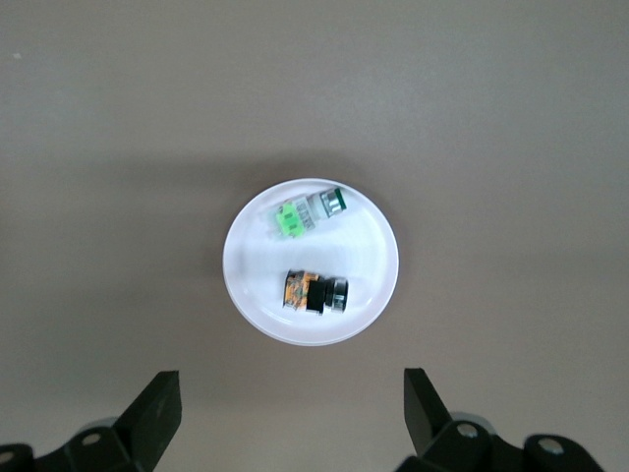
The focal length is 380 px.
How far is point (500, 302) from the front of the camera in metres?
0.425

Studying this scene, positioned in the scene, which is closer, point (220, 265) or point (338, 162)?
point (338, 162)

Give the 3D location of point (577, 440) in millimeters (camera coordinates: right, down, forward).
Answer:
(326, 253, 472)

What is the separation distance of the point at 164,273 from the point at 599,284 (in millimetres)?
482

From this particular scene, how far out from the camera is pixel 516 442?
0.473m

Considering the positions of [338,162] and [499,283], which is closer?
[338,162]

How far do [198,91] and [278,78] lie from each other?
80 millimetres

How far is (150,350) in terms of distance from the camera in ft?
1.465

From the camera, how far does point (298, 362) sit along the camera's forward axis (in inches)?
17.66

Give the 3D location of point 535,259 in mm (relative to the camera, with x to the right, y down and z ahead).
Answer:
(238, 23, 411)

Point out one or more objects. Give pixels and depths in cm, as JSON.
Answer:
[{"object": "plate", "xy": [256, 280], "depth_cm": 42.3}, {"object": "small bottle", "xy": [314, 293], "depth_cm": 39.7}]

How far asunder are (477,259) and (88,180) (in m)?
0.421

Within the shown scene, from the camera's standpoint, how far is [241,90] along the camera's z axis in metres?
0.370

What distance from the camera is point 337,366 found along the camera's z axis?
0.449m

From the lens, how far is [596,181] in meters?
0.388

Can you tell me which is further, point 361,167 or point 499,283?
point 499,283

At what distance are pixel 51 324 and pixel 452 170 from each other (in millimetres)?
482

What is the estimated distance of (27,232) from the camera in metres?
0.411
